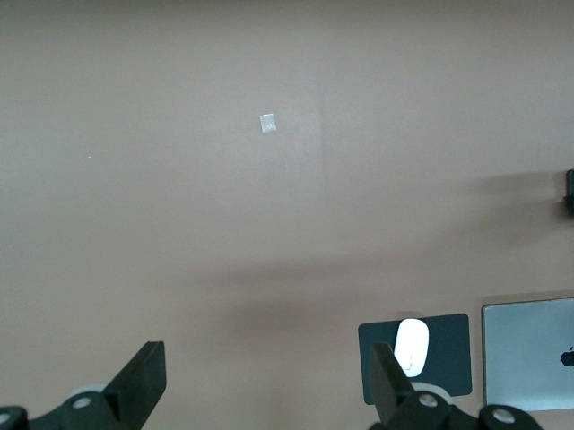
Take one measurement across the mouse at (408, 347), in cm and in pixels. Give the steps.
Physical size ≈ 6.2 cm
Edges: (394, 345), (427, 350)
Apparent size = sqrt((427 - 394)^2 + (350 - 345)^2) = 33 px
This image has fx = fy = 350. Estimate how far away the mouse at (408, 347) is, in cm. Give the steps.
Distance from the camera = focal length * physical size / apparent size = 350 * 6.2 / 33 = 65.8 cm
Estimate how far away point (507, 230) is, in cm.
62.8
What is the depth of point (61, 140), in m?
0.612
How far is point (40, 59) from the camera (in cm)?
59.5
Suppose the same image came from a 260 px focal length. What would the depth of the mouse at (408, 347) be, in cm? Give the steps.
Distance from the camera = focal length * physical size / apparent size = 260 * 6.2 / 33 = 48.8 cm
